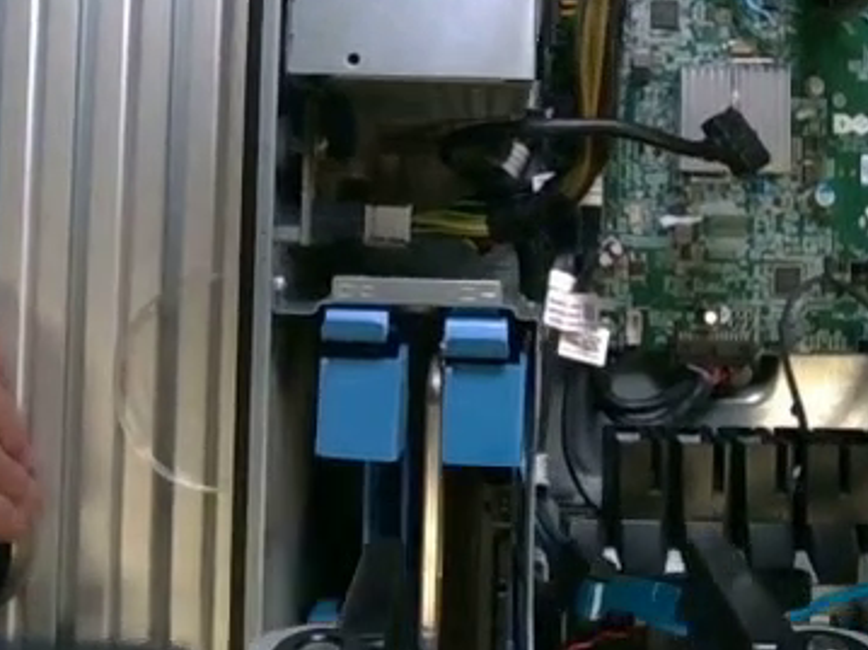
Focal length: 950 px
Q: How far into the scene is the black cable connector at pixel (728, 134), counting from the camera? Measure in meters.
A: ~0.326 m
